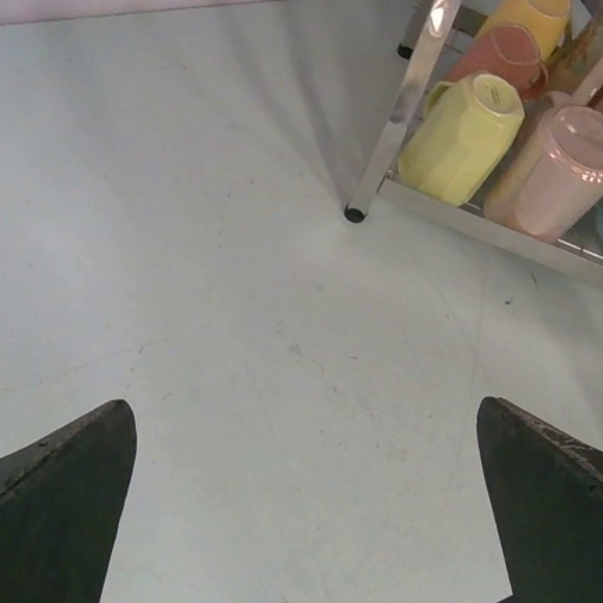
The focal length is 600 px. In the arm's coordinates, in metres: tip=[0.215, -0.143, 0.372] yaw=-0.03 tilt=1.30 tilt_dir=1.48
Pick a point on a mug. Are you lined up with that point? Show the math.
Mug: pixel (459, 143)
Going straight down, the gripper lands at: (210, 542)
Gap right in the image ≈ 0.187 m
Gap up in the image ≈ 0.322 m
Image right, in the arm's axes = (cos(yaw), sin(yaw)) = (cos(-0.03), sin(-0.03)) = (1.000, -0.030)
Image up, in the arm's axes = (-sin(yaw), cos(yaw)) = (0.030, 1.000)
Move = gap right × image right + gap up × image up = 0.187 × (1.000, -0.030) + 0.322 × (0.030, 1.000) = (0.197, 0.316) m
Target = tip + move = (0.215, -0.143) + (0.197, 0.316) = (0.412, 0.173) m
Distance to move = √(0.197² + 0.316²) = 0.372 m
Lined up (within 0.02 m)? 0.372 ≥ 0.02, so no
